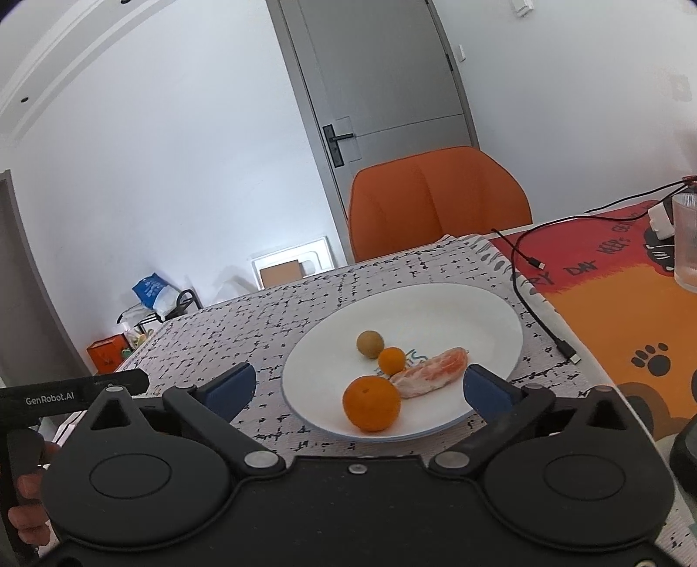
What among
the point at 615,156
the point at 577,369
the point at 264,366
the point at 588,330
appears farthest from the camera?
the point at 615,156

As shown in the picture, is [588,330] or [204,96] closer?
[588,330]

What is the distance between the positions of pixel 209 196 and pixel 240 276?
52.2 cm

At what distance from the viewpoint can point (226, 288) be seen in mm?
1712

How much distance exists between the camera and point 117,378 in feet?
0.580

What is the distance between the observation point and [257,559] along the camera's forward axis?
32 mm

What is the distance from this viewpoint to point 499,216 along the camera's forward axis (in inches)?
29.81

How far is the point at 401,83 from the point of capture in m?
1.471

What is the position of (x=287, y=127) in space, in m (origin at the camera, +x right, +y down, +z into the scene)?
(-0.379, -0.858, 1.566)

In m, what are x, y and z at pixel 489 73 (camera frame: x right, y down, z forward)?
(0.581, -0.944, 1.122)

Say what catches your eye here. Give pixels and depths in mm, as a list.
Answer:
- plate [479,305]: 291 mm

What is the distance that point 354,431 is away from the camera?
0.690 feet

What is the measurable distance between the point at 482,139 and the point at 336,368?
5.347 ft

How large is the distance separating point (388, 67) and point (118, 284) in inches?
88.91

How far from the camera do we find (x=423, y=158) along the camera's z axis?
83.1 centimetres

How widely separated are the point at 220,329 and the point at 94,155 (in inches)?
83.24

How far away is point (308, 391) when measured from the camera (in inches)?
10.25

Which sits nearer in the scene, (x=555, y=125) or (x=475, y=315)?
(x=475, y=315)
